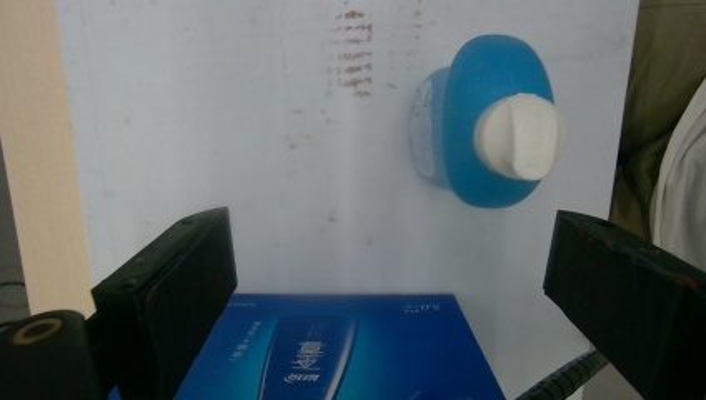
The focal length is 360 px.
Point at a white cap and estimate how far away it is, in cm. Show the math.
Location: (520, 129)
Edges: (503, 173), (536, 97)
Size in the image = sqrt((536 - 503)^2 + (173 - 97)^2) = 83 px
Physical size: about 3.2 cm
Distance from the camera = focal length * physical size / size in the image = 360 * 3.2 / 83 = 13.9 cm
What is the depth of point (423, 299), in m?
0.340
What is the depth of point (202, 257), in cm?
7.9
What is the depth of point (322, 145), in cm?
32.8
